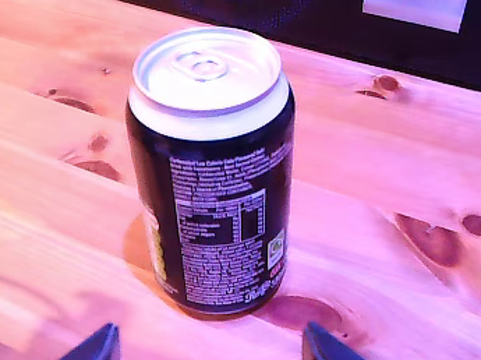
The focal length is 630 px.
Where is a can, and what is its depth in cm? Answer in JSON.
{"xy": [211, 106], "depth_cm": 21.2}
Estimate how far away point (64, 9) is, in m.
0.511
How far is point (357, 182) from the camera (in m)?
0.347
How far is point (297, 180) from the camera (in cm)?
35.1
